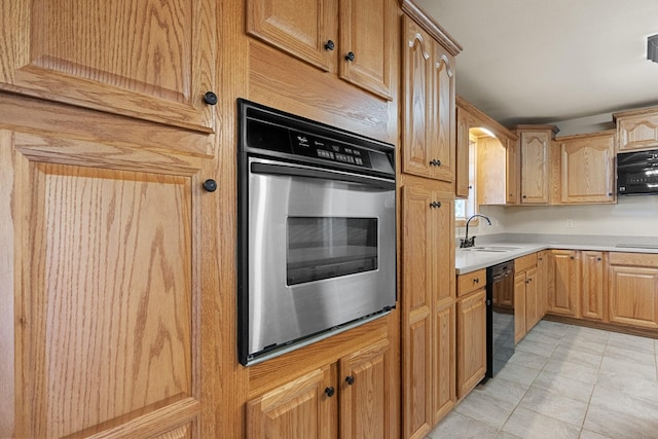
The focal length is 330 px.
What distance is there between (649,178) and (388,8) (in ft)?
12.3

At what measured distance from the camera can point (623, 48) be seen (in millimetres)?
2422

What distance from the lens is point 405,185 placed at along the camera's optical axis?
1499 mm

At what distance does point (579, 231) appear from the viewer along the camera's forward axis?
4.15 metres

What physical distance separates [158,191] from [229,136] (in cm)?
23

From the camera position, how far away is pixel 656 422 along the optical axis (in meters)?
1.98

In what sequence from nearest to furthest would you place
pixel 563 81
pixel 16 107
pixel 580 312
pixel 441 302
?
1. pixel 16 107
2. pixel 441 302
3. pixel 563 81
4. pixel 580 312

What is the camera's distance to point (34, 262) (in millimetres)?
585

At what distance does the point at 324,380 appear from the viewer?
111 cm

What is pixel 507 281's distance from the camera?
2.63 metres

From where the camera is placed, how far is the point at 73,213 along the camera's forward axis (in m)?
0.63

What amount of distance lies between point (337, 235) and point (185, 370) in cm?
59

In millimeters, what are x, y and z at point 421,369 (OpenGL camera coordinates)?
(446, -728, -1617)

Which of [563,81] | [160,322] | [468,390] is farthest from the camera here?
[563,81]

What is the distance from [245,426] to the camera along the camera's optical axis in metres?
0.88

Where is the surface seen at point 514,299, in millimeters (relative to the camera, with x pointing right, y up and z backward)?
(1555, -672, -2795)

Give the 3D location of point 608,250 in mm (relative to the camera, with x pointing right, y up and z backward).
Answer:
(2939, -325, -3512)

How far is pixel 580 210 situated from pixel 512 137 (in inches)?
52.8

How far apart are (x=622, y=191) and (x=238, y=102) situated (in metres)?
4.41

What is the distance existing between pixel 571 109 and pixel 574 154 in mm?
532

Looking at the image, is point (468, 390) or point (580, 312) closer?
point (468, 390)

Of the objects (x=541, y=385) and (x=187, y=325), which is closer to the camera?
(x=187, y=325)
